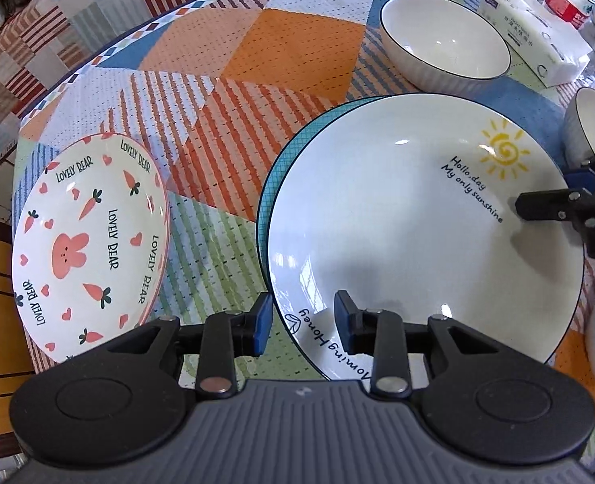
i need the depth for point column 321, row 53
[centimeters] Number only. 25.2
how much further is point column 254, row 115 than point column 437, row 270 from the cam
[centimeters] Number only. 6.2
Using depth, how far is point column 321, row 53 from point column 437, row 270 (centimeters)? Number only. 22.5
